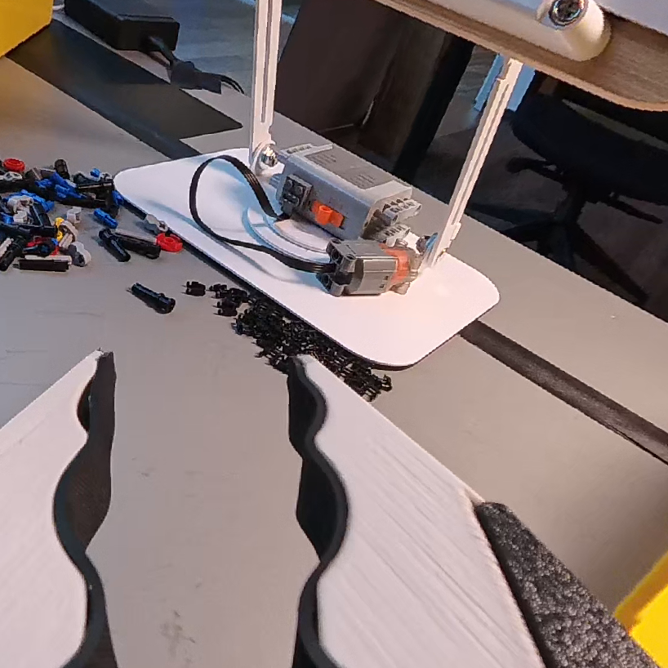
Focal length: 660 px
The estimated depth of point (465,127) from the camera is 3.368 metres.
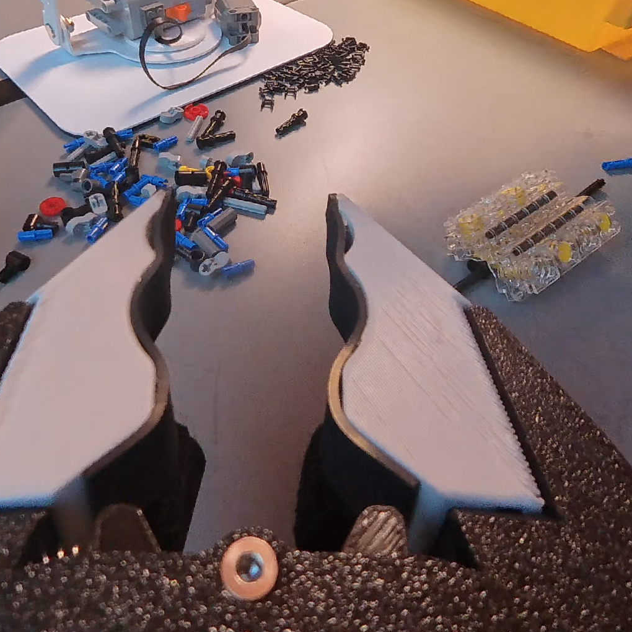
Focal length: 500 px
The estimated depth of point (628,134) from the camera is 0.324 metres.
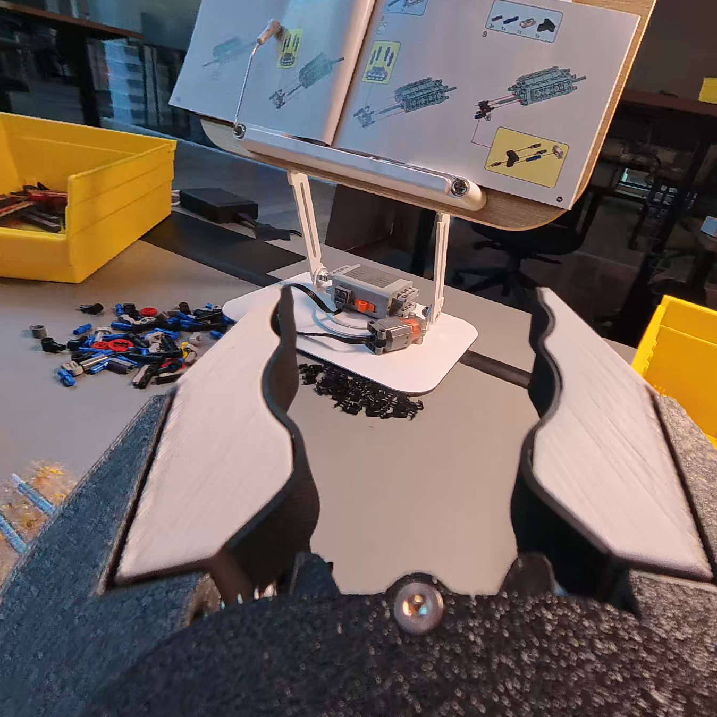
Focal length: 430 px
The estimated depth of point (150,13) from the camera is 4.688 metres.
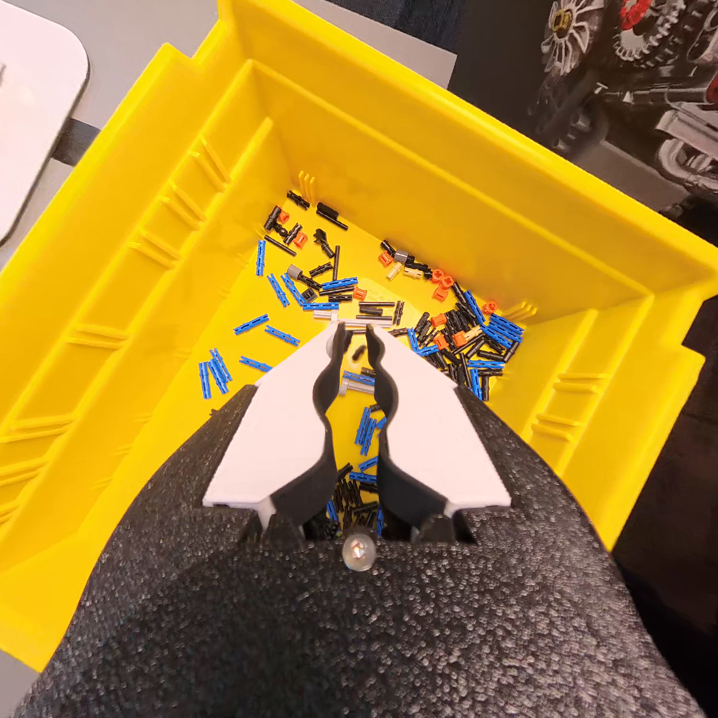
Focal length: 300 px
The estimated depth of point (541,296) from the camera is 0.167 metres.
